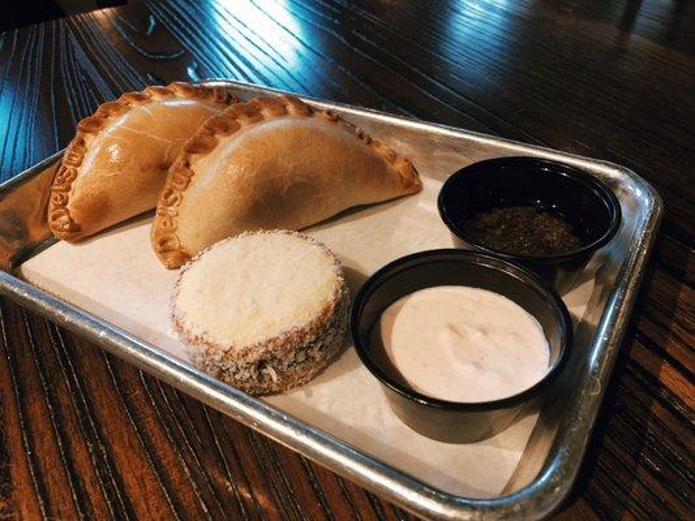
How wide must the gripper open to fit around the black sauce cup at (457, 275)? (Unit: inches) About 3.0 inches.
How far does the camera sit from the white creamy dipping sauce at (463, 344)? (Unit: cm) About 29.0 centimetres from the camera.
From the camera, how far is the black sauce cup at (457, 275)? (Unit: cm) The camera is 31.6 centimetres from the black sauce cup at (457, 275).
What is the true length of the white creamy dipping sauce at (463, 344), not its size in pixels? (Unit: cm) Around 6.1 centimetres, longest side.
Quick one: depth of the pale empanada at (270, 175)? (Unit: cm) Depth: 35.7 centimetres.
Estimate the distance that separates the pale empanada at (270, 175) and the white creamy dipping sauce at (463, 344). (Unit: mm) Best guess: 119 millimetres.
